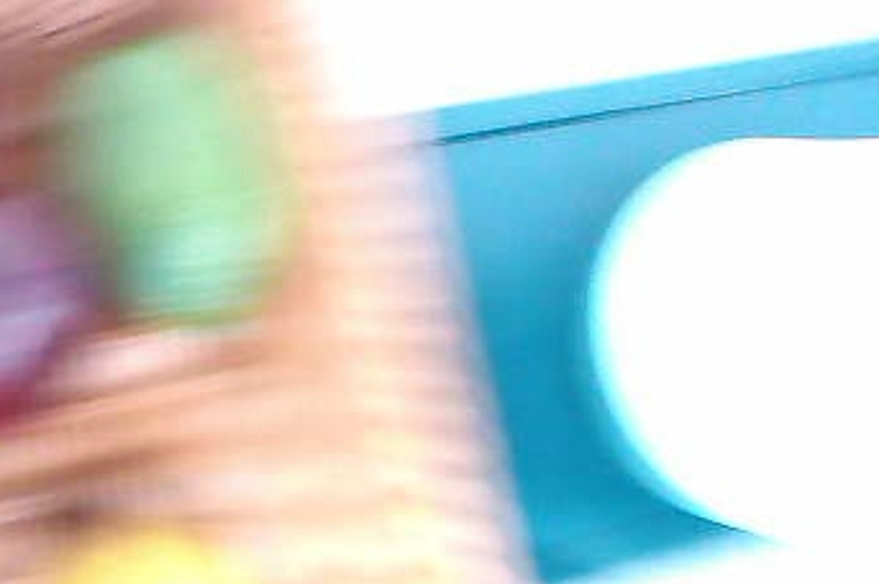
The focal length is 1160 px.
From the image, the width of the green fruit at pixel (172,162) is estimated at 0.06 meters.
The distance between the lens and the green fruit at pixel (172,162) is 0.31 meters.
